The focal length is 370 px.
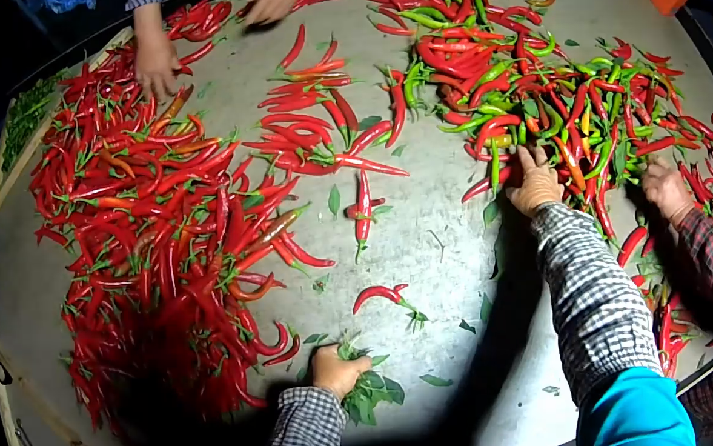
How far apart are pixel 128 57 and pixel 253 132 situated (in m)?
0.430

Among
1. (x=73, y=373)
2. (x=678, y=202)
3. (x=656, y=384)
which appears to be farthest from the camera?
(x=73, y=373)

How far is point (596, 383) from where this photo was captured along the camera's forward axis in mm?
247

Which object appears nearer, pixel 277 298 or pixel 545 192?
pixel 545 192

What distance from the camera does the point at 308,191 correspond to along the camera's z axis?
0.636 meters

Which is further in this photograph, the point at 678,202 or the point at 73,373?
the point at 73,373

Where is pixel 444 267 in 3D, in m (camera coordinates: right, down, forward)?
(0.142, 0.073, 0.591)

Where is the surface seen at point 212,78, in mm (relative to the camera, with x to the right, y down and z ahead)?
(-321, -317, 736)

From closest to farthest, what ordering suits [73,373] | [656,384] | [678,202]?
[656,384] → [678,202] → [73,373]

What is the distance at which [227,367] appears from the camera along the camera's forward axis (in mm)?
533

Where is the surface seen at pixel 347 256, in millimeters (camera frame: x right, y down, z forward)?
(-14, 54, 608)

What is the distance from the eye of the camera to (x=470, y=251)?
0.595 metres

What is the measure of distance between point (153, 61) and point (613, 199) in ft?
3.078

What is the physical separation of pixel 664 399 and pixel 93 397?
85.0cm

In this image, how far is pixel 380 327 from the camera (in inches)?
22.65

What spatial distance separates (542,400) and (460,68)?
621 millimetres

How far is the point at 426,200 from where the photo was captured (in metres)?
0.623

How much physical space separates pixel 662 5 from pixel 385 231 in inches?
42.80

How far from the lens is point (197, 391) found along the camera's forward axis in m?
0.523

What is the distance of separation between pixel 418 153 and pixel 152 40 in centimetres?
56.1

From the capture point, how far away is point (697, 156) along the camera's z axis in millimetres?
592

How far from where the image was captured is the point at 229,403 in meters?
0.529

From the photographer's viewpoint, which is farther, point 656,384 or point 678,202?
point 678,202
